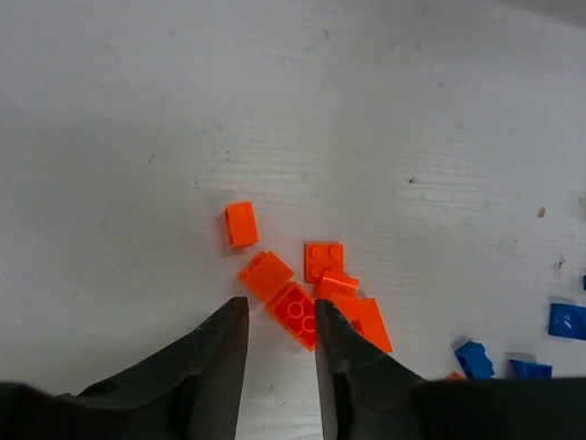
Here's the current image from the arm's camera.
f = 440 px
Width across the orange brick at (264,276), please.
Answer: 1.5 cm.
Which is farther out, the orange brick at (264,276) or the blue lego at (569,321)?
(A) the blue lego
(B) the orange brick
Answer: A
